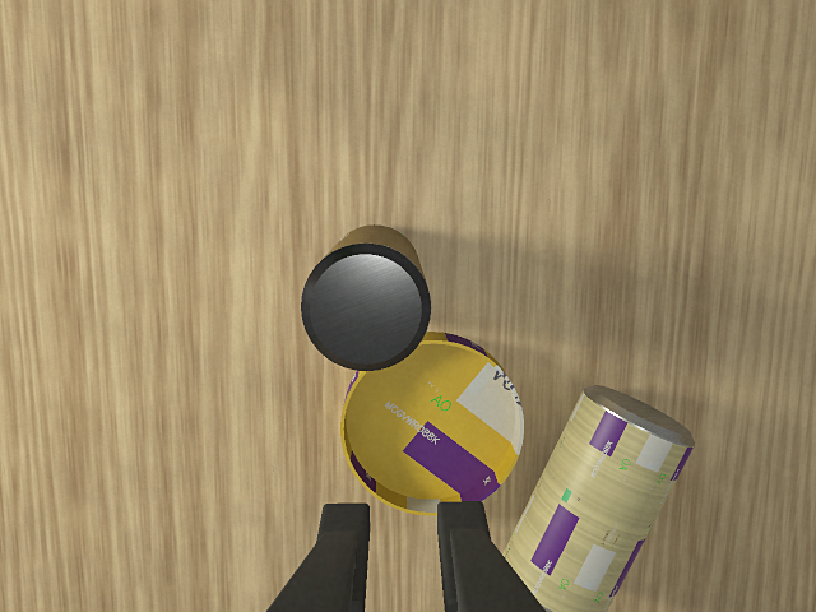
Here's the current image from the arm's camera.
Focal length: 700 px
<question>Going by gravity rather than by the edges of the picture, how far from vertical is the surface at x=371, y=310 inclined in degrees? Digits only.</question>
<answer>90</answer>
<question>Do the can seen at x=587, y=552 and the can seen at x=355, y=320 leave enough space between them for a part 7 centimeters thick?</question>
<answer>yes</answer>
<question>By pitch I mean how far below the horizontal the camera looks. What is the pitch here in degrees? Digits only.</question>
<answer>80</answer>
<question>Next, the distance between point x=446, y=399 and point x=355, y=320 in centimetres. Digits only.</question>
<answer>16</answer>
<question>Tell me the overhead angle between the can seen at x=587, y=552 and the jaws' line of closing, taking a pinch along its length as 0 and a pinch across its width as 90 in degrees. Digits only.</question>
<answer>66</answer>
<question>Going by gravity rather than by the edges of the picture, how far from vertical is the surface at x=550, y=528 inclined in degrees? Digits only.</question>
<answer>39</answer>
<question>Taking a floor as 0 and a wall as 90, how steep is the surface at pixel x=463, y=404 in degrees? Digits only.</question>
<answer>0</answer>
